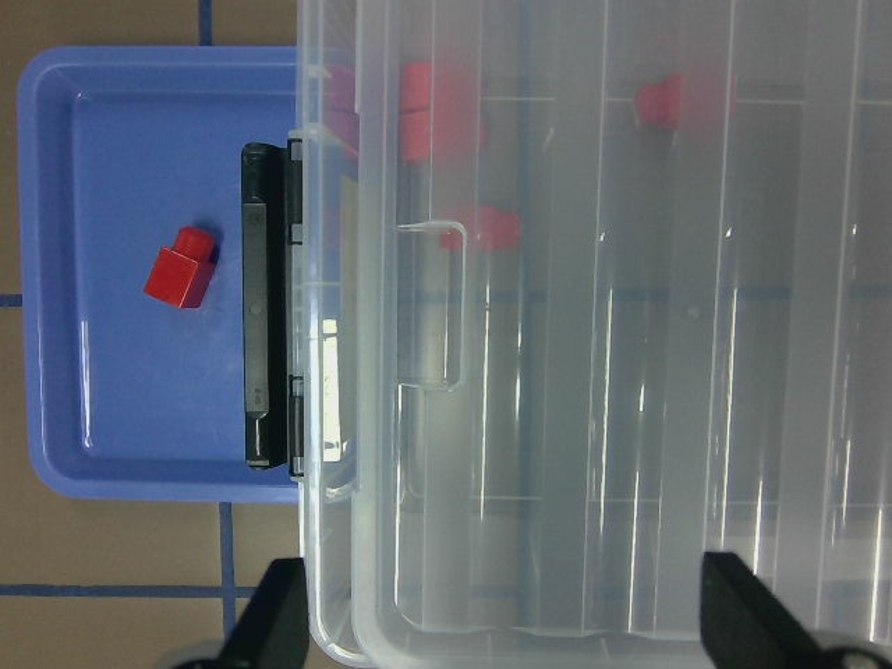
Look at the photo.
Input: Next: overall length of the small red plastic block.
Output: 6.0 centimeters
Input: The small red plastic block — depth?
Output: 46.5 centimeters
